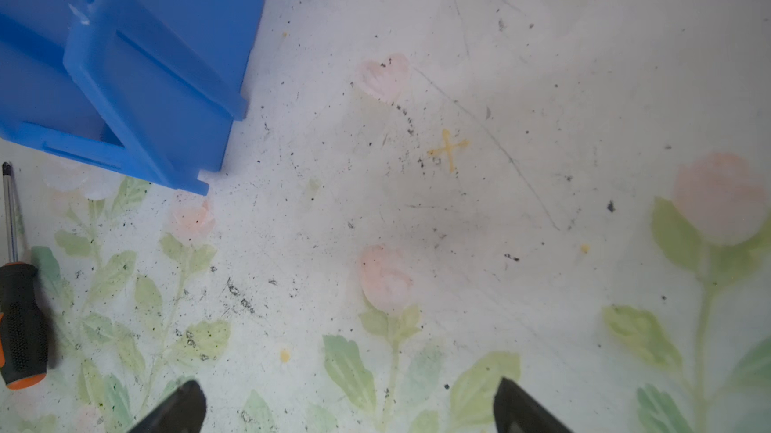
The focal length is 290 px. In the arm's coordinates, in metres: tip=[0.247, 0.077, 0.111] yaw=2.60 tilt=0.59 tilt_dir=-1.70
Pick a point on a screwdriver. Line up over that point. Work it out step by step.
Screwdriver: at (20, 334)
Where the gripper would land: (386, 318)
Gap right in the picture: about -0.304 m
Gap up in the picture: about -0.022 m
Picture right, in the arm's axes = (cos(yaw), sin(yaw)) = (cos(2.60), sin(2.60)) = (-0.857, 0.516)
Picture up, in the arm's axes = (-sin(yaw), cos(yaw)) = (-0.516, -0.857)
Move = gap right * picture right + gap up * picture up = -0.304 * (-0.857, 0.516) + (-0.022) * (-0.516, -0.857) = (0.272, -0.138) m
Target = tip + move = (0.247, 0.077) + (0.272, -0.138) = (0.519, -0.061) m
Distance to move = sqrt(0.272^2 + (-0.138)^2) = 0.305 m
Already lined up (within 0.02 m)? 0.305 >= 0.02, so no
